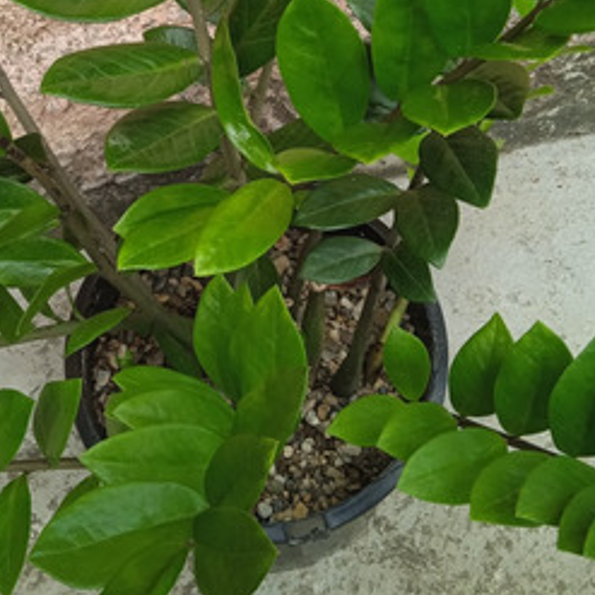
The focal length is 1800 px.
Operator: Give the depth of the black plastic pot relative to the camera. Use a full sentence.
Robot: The photo places the black plastic pot at a depth of 106 cm.
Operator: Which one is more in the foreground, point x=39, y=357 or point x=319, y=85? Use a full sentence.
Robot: Between point x=319, y=85 and point x=39, y=357, the nearer to the camera turns out to be point x=319, y=85.
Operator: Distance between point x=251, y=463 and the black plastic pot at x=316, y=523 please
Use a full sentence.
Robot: The segment joining point x=251, y=463 and the black plastic pot at x=316, y=523 has a length of 38 cm.
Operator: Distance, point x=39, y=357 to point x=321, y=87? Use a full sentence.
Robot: A straight line from point x=39, y=357 to point x=321, y=87 would be 63 cm long.
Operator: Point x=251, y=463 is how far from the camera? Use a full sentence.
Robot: Along the camera's viewing axis, point x=251, y=463 is 69 cm out.
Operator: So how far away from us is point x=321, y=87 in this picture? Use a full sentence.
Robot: From the viewpoint of this photo, point x=321, y=87 is 75 cm away.
